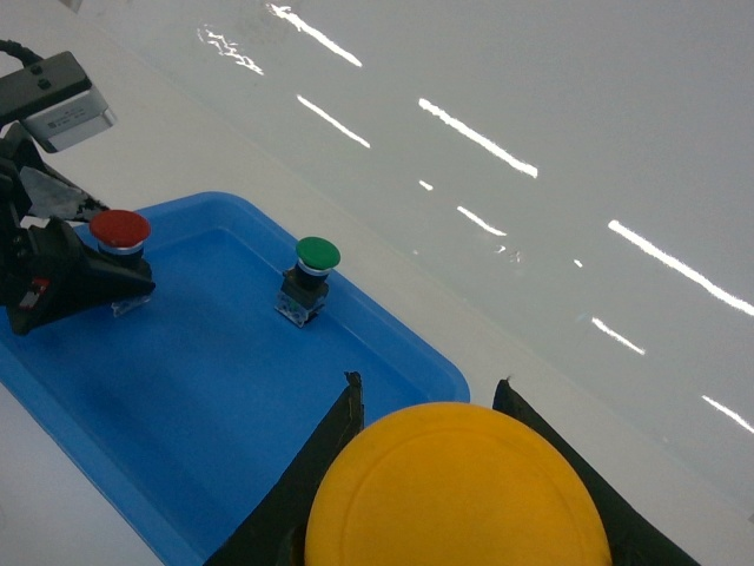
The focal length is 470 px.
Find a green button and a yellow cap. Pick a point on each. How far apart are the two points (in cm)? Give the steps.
Green button: at (318, 252), depth ≈ 39.0 cm
Yellow cap: at (443, 484), depth ≈ 6.2 cm
Offset across the image ≈ 8.5 cm
Depth offset = 39.0 - 6.2 = 32.8 cm
Straight-line distance = sqrt(offset across the image^2 + depth offset^2) = sqrt(8.5^2 + 32.8^2) = 33.9 cm
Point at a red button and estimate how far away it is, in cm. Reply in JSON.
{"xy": [119, 229], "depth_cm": 32.3}
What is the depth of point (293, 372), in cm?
38.7
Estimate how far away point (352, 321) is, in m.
0.440
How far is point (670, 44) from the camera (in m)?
0.460
